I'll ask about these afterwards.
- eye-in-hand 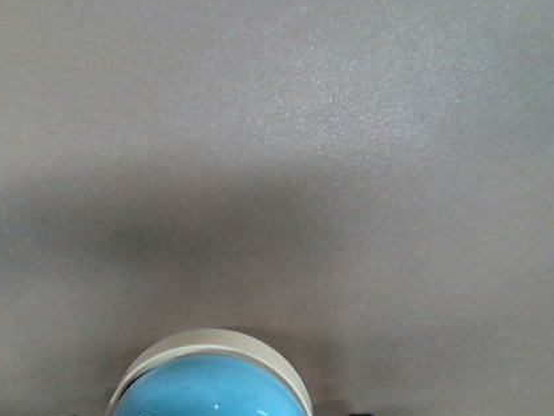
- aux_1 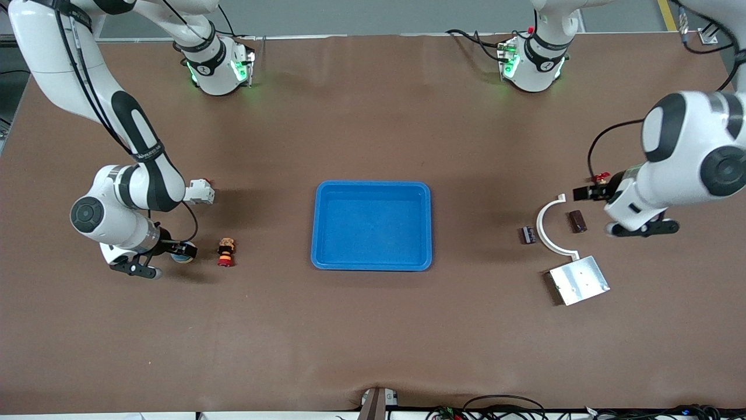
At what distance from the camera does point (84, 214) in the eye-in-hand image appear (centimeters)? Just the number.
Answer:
14.7
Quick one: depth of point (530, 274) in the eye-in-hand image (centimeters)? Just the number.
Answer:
15.5
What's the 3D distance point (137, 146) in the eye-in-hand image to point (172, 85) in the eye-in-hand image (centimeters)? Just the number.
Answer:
2.0
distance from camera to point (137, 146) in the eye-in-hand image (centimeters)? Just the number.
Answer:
14.6
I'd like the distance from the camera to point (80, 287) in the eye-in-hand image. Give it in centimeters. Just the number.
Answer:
14.9
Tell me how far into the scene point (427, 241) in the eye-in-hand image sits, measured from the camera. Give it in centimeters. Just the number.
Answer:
15.2
